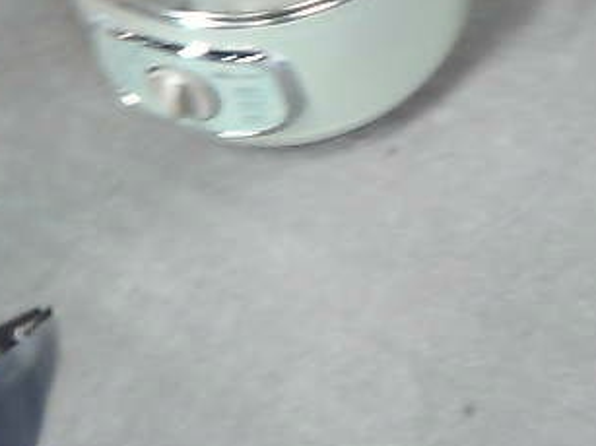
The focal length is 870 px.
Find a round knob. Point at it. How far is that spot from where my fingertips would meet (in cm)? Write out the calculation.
Where the fingertips would meet: at (360, 330), depth ≈ 13.4 cm
Round knob: at (183, 95), depth ≈ 46.5 cm
Forward = object depth - fingertip depth = 46.5 - 13.4 = 33.1 cm
Right of the fingertips ≈ -9.4 cm
Down from the fingertips ≈ -6.1 cm
Distance = √(forward² + right² + down²) = √(33.1² + (-9.4)² + (-6.1)²) = 34.9 cm
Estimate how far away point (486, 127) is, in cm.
54.3
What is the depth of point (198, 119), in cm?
48.5
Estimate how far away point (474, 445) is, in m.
0.451
